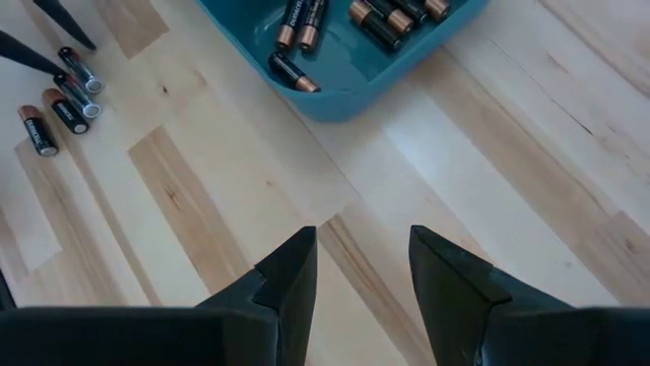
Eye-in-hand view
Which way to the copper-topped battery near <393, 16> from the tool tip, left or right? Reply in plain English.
To center on the copper-topped battery near <393, 16>, the arm must translate right.

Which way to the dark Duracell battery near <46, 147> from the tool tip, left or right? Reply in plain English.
To center on the dark Duracell battery near <46, 147>, the arm must translate left.

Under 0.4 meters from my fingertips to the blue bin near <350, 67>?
yep

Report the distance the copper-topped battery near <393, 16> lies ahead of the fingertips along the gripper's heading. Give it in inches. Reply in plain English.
Looking down the gripper's axis, the fingertips are behind the copper-topped battery near <393, 16> by 7.1 inches.

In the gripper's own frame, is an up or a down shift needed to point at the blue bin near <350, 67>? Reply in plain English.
In the gripper's frame, pointing straight at the blue bin near <350, 67> requires the gripper to move up.

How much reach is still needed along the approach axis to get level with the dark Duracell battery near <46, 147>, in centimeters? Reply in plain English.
The fingertips would come level with the dark Duracell battery near <46, 147> after a forward move of 17.6 centimeters.

